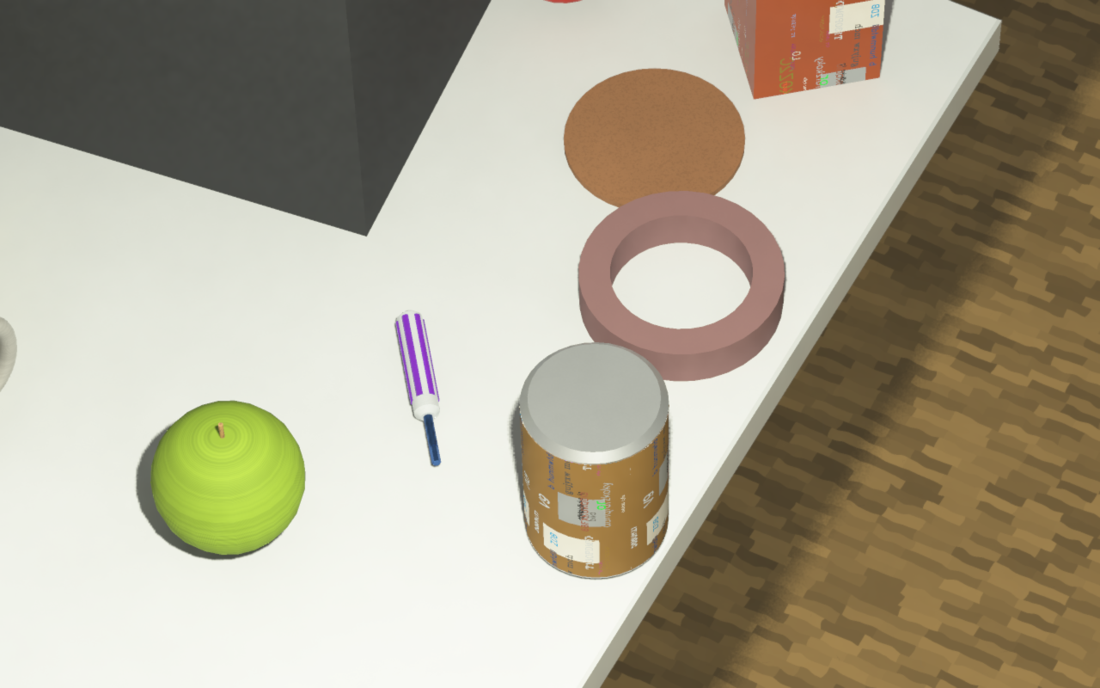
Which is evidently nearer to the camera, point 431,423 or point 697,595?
point 431,423

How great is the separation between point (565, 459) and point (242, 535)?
17.7cm

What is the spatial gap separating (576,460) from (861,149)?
0.338 metres

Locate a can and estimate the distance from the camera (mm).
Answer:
(595, 459), 2040 mm

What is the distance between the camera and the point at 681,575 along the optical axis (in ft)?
10.529

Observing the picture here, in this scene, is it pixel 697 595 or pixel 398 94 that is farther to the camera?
pixel 697 595

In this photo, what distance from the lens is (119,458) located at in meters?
2.177

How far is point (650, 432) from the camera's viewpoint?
2047 millimetres

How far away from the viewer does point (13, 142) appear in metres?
2.306

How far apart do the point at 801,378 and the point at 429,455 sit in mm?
1174

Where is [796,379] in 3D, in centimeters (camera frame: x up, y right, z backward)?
(-2.8, 19.6, -331.8)

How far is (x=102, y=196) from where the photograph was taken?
89.84 inches

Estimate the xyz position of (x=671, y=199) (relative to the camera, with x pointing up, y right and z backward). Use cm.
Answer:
(7.8, 6.5, -224.2)

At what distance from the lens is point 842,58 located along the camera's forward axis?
2.300 meters

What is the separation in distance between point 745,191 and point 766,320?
0.108 meters

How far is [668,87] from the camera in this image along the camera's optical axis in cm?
231.5

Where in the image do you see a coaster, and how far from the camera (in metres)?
(653, 136), 2.294 metres

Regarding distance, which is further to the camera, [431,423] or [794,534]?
[794,534]

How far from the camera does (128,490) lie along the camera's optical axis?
216.5 cm
